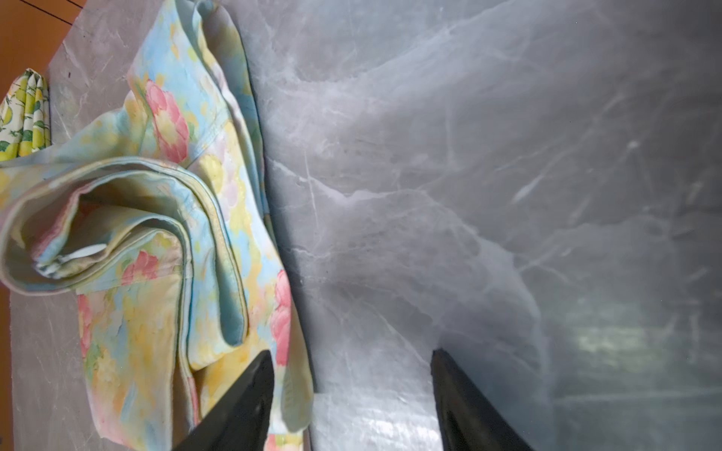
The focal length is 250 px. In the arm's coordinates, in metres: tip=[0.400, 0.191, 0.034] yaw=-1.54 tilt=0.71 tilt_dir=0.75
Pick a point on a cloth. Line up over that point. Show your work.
Cloth: pixel (136, 221)
Going straight down, the gripper lands at: (372, 341)
Gap right in the picture ≈ -0.126 m
Gap up in the picture ≈ 0.051 m
Picture right, in the arm's axes = (cos(yaw), sin(yaw)) = (cos(-1.54), sin(-1.54)) = (0.031, -1.000)
Picture up, in the arm's axes = (-sin(yaw), cos(yaw)) = (1.000, 0.031)
Move = gap right × picture right + gap up × picture up = -0.126 × (0.031, -1.000) + 0.051 × (1.000, 0.031) = (0.047, 0.128) m
Target = tip + move = (0.400, 0.191) + (0.047, 0.128) = (0.447, 0.319) m
Length of the move = √(0.047² + 0.128²) = 0.136 m
Lined up to begin with (within 0.02 m)? 0.136 ≥ 0.02, so no
